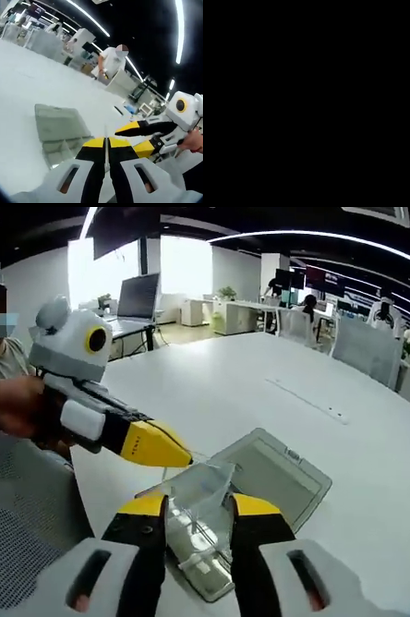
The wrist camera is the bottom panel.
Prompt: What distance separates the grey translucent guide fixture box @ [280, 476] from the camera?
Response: Maybe 10.5 in.

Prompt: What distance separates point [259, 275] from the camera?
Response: Maybe 210.1 in.

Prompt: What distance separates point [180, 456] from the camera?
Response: Maybe 5.1 in.

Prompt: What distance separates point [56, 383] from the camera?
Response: Maybe 4.3 in.

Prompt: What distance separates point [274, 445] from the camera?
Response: Maybe 12.1 in.

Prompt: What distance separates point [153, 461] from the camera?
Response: Maybe 4.9 in.

